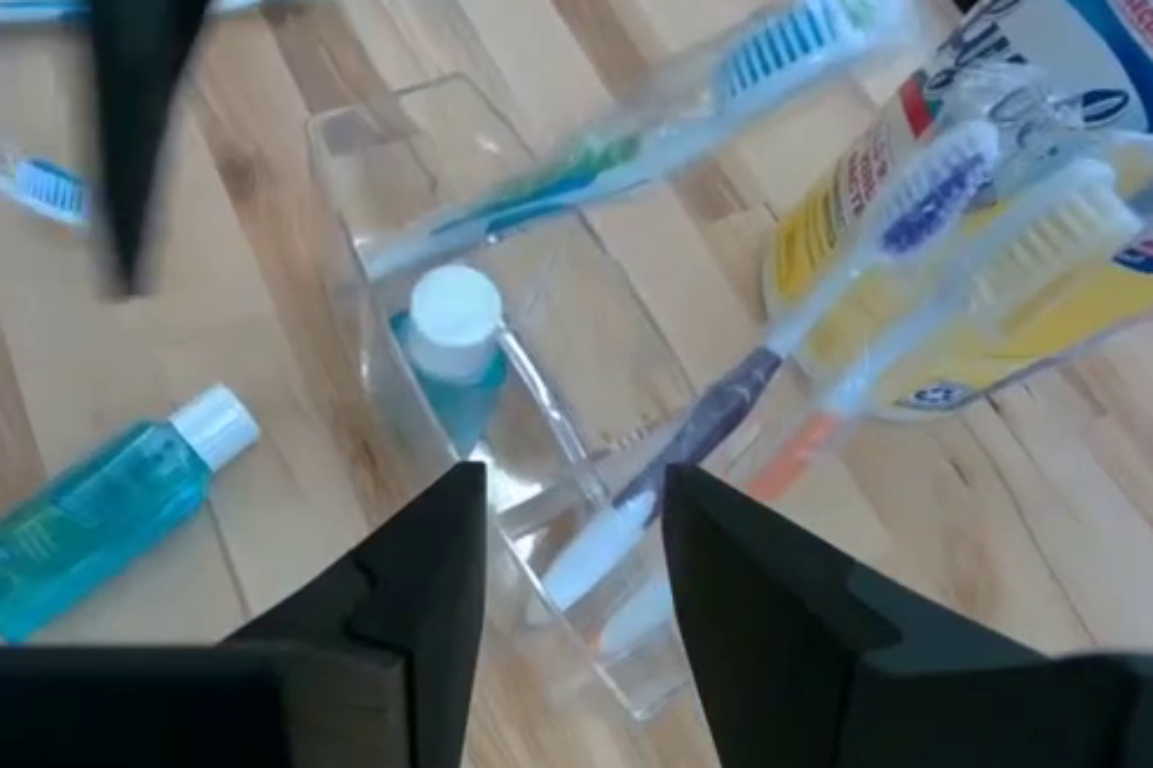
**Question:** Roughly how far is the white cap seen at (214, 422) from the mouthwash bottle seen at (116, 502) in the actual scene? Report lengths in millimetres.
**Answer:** about 36 mm

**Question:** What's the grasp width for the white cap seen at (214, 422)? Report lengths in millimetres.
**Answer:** about 19 mm

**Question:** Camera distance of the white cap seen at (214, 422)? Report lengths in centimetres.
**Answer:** about 24 cm

